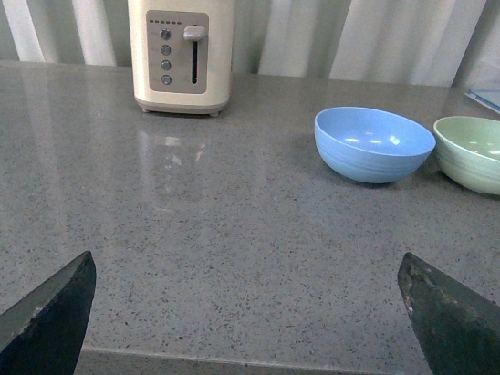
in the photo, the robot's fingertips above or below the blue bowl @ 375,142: below
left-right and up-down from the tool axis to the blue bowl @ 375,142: right: 206 mm, down: 114 mm
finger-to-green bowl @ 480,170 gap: 395 mm
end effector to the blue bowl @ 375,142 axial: 359 mm
